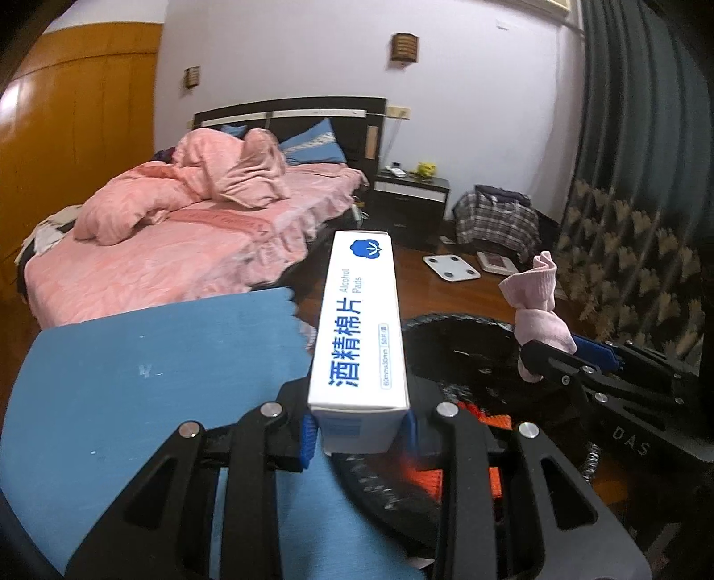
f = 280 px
In this image, the depth of the sock at (538, 304) is roughly 5.7 inches.
The estimated distance from the point at (558, 420) to the sock at (538, 304) is 10.4 inches.
Of the blue table at (156, 379) and the bin at (464, 352), the one sitting further away is the bin.
Going straight from the point at (487, 107) to the blue table at (156, 379) covers 88.7 inches.
The vector from the point at (356, 461) to the bin at (464, 352) has a length of 10.6 inches.
The point at (312, 244) and the point at (253, 304) sit about 32.5 inches from each other.
Measured in 3D, the distance from the point at (419, 134) to the point at (590, 286) is 61.3 inches.
